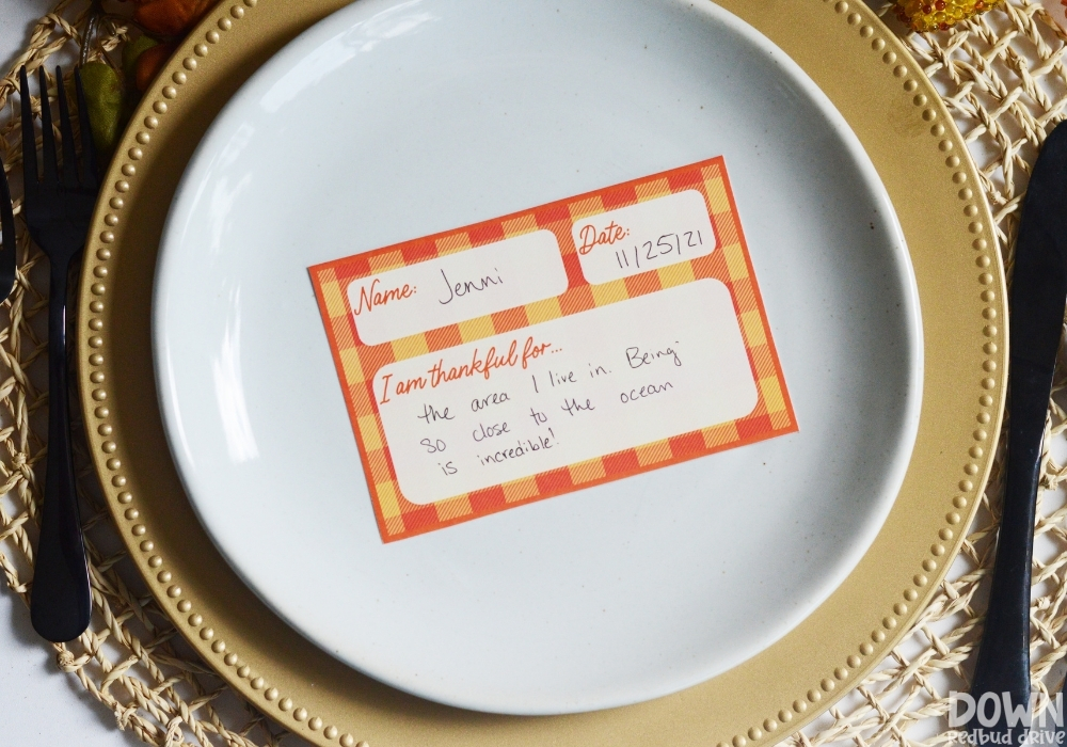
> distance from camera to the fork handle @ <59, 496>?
Roughly 28.8cm from the viewpoint.
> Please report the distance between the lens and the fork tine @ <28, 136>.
It's about 28.4cm away.
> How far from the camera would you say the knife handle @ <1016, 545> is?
Roughly 30.4cm.
